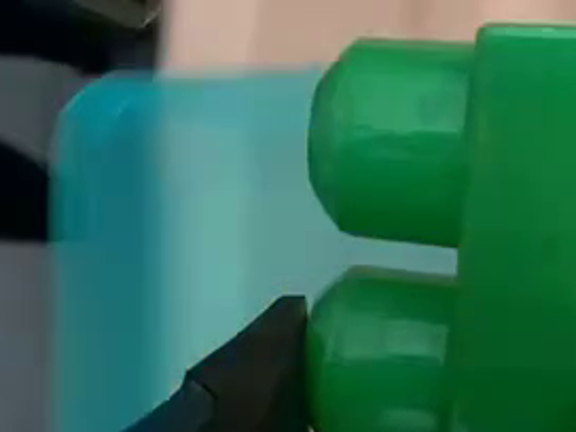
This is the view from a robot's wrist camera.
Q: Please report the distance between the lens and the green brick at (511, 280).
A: approx. 7.6 cm
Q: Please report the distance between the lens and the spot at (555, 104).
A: approx. 7.1 cm
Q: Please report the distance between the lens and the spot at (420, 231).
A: approx. 8.5 cm
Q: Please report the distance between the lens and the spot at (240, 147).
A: approx. 28.6 cm
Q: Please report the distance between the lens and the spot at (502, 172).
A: approx. 7.4 cm
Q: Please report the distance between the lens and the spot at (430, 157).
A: approx. 7.9 cm
